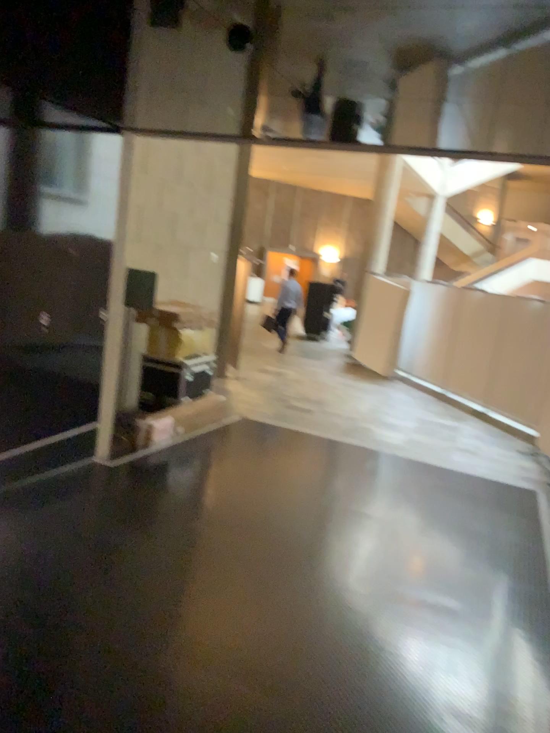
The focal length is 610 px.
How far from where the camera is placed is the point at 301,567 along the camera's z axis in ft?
13.0

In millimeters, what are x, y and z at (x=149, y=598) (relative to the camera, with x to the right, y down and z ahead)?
(-686, 1263, 3307)

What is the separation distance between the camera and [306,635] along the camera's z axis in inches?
126

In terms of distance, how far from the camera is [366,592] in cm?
374

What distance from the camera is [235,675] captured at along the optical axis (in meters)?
2.79

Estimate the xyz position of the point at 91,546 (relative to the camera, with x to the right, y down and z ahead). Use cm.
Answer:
(-115, 114, 383)

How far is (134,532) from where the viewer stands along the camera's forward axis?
4094mm

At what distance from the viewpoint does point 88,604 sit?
10.4 ft

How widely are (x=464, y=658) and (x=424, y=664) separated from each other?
0.25m

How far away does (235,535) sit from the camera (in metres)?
4.27

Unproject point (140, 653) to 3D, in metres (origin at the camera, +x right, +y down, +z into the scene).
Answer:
(-0.63, 1.34, 2.84)

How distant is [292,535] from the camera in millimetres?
4406

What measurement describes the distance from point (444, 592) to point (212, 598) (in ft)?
4.86

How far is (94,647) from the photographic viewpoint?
2.83 metres
